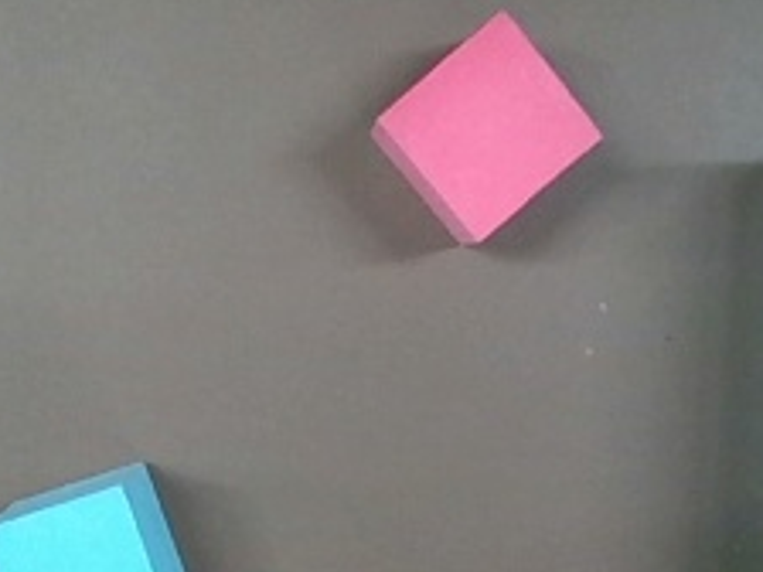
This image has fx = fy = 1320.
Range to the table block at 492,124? 0.478 meters
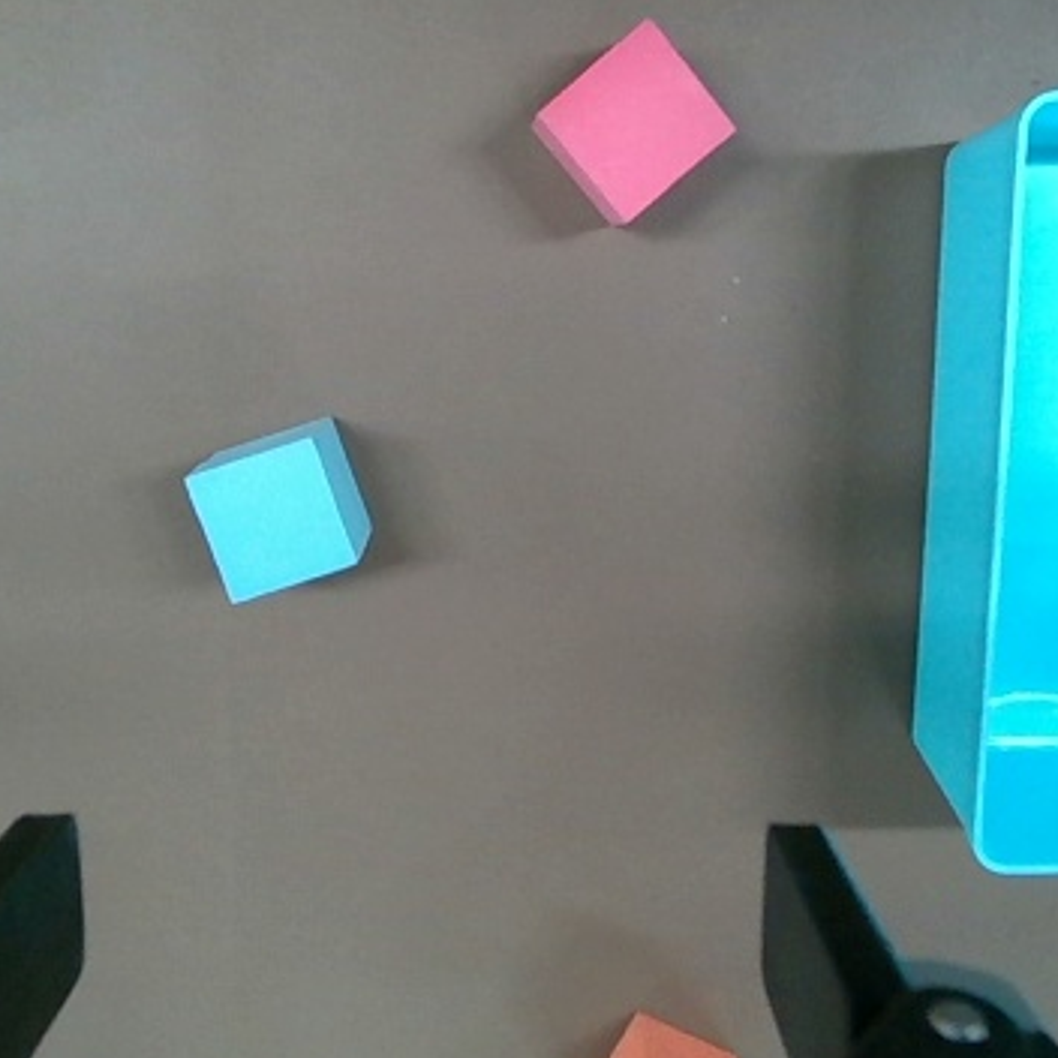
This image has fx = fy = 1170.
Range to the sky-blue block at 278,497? 0.495 meters
